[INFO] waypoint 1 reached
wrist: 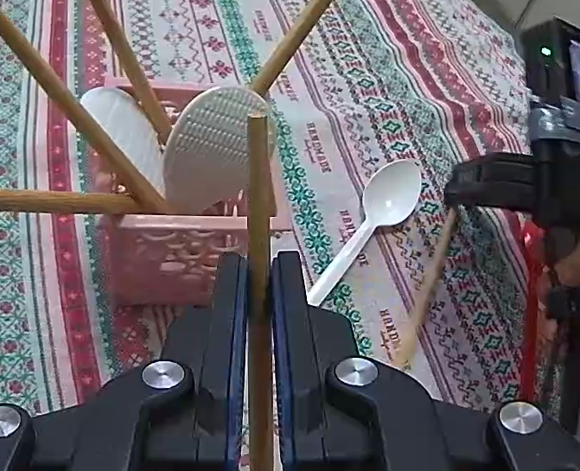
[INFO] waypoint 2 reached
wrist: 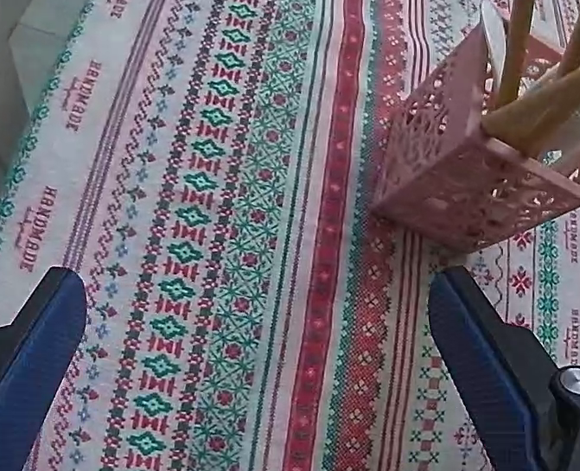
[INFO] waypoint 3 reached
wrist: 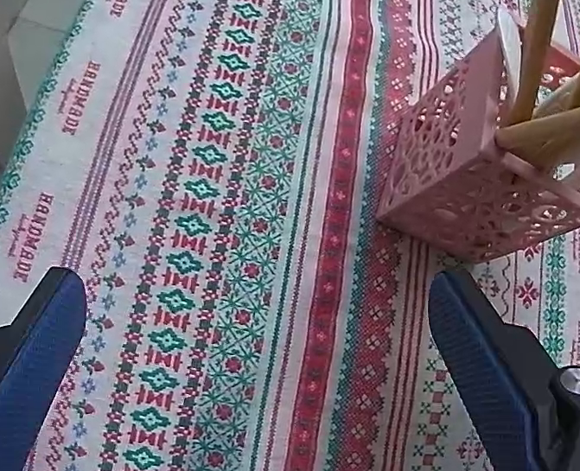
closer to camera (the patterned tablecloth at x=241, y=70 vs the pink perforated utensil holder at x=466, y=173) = The pink perforated utensil holder
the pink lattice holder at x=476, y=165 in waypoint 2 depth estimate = 21.0 cm
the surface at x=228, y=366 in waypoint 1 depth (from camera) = 9.0 cm
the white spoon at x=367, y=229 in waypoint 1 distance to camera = 33.7 cm
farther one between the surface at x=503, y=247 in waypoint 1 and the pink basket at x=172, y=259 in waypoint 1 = The surface at x=503, y=247 in waypoint 1
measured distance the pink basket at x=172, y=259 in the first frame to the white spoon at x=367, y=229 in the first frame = 14.4 cm
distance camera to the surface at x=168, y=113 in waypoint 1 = 23.8 cm
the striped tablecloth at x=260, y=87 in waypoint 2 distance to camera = 28.0 cm
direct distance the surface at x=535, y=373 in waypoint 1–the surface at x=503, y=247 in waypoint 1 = 9.8 cm
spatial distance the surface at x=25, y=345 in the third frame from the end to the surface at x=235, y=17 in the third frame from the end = 32.0 cm
